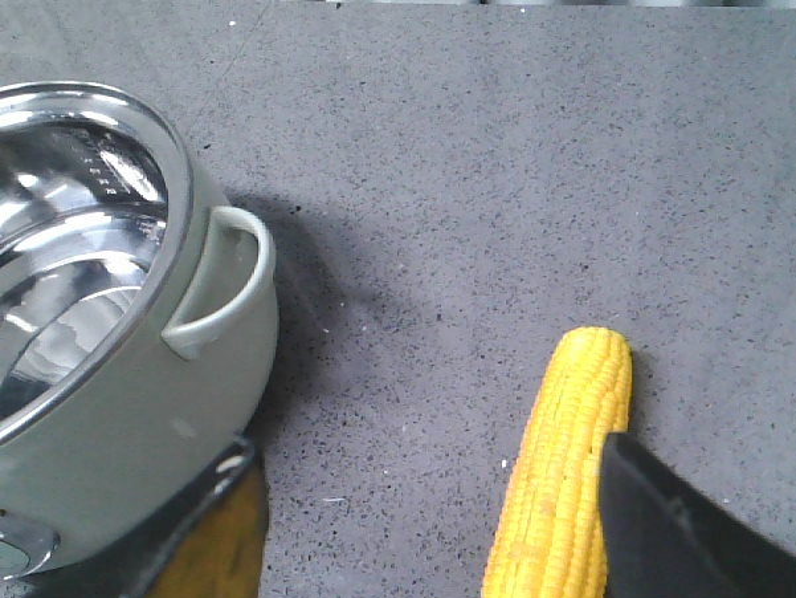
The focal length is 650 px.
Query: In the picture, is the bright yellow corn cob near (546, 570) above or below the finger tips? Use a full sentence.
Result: The bright yellow corn cob near (546, 570) appears below the finger tips in the picture.
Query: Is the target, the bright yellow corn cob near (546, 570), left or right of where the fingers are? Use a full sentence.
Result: Relative to the end effector, the bright yellow corn cob near (546, 570) falls on the right.
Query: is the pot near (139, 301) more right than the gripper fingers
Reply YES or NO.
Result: NO.
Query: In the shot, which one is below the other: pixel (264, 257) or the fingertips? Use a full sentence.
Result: In the shot, the fingertips are below pixel (264, 257).
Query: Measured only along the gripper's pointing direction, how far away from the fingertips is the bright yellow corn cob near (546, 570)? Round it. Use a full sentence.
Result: Only counting the approach direction, the bright yellow corn cob near (546, 570) is forward of the fingertip plane by 12cm.
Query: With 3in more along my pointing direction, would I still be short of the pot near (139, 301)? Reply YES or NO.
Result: YES.
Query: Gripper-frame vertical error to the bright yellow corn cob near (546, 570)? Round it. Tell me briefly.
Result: It's 13cm down.
